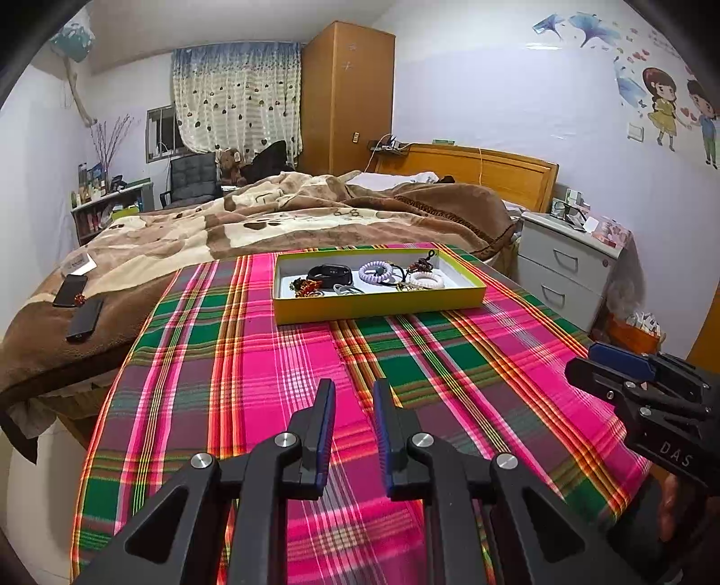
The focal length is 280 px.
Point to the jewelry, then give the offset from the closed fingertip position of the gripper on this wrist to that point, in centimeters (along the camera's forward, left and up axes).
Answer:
(373, 279), offset (27.0, -2.4, 8.6)

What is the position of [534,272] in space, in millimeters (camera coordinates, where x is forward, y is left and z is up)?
(865, -661, 158)

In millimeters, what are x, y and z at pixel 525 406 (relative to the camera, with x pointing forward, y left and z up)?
(212, -157, -85)

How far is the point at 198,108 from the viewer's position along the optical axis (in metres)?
1.680

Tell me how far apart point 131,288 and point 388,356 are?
24.62 inches

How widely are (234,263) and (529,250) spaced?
96.2cm

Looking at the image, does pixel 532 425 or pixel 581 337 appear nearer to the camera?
pixel 532 425

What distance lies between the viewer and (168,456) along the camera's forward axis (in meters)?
0.151

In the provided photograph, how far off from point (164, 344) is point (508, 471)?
0.333 meters

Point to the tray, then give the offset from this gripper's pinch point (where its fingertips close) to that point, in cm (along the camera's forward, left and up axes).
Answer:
(378,310), offset (19.9, -2.6, 4.0)

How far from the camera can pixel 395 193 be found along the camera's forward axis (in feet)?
4.123

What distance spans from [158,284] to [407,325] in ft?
1.705

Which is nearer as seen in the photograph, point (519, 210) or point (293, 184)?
point (519, 210)

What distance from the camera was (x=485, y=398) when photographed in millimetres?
224

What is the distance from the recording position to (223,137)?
1.980 meters

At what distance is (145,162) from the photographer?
5.593 feet

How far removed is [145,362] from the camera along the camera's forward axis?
9.11 inches

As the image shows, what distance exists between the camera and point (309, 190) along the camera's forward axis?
1.291m

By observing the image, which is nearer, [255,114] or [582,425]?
[582,425]
